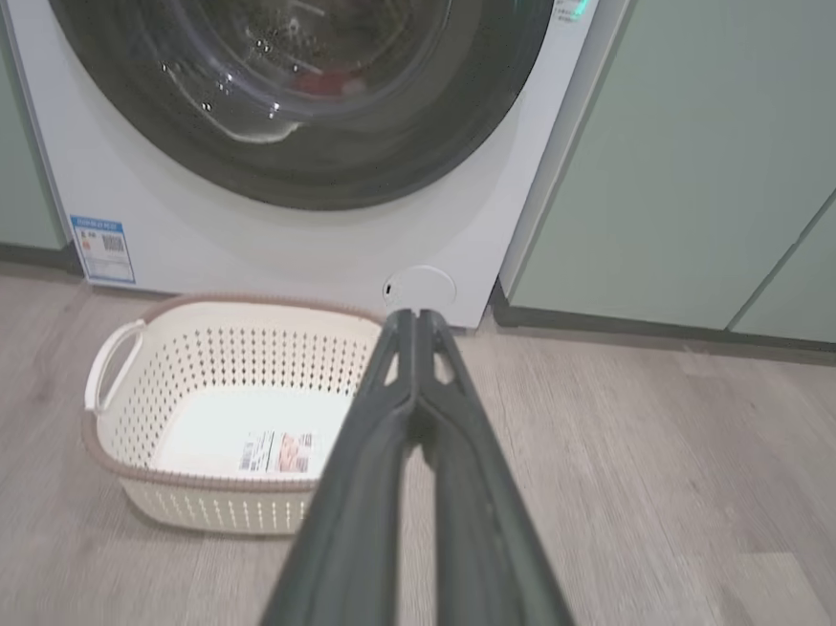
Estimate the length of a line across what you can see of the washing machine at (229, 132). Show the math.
True span ≈ 60.5 cm
Endpoints: (37, 132), (548, 132)
Span in pixels = 548 - 37 = 511 px
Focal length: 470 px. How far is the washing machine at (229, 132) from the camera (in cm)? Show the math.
Distance from the camera = focal length × true span / span in pixels = 470 × 60.5 / 511 = 55.6 cm
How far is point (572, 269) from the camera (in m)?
0.708
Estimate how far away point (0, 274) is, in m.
0.716
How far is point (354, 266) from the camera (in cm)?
67.8
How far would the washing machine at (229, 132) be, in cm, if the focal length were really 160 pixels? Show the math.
Distance from the camera = focal length × true span / span in pixels = 160 × 60.5 / 511 = 18.9 cm
